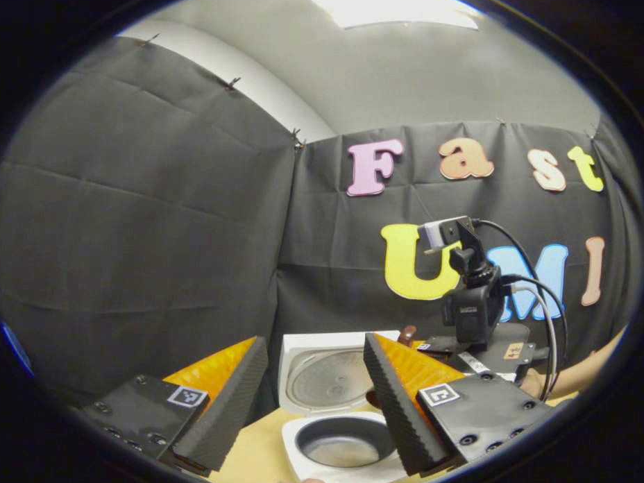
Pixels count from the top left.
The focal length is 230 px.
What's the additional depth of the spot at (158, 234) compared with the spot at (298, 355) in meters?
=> 0.269 metres.
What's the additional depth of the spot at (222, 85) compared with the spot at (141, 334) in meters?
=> 0.276 metres.
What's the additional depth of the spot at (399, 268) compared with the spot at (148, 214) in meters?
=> 0.304 metres.
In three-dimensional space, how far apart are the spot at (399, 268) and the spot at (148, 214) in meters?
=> 0.942 metres.
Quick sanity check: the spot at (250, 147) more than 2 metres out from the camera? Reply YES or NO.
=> NO.
